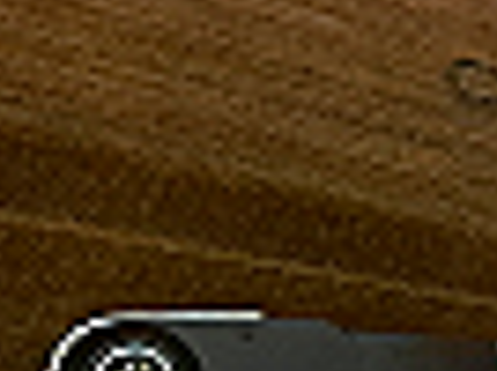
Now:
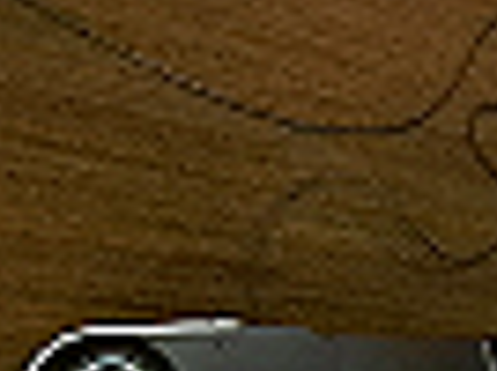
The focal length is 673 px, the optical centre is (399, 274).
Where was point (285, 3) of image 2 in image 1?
out of view
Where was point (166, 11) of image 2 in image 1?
out of view
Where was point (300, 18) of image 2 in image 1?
out of view
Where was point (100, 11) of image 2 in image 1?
out of view
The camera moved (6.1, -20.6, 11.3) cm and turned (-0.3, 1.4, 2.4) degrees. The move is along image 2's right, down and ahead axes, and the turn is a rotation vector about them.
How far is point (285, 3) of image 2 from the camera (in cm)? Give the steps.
Match in image 1: out of view, so can't triangulate
Estimated depth ≈ 98.8 cm
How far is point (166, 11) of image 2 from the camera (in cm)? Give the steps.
Match in image 1: out of view, so can't triangulate
Estimated depth ≈ 89.5 cm
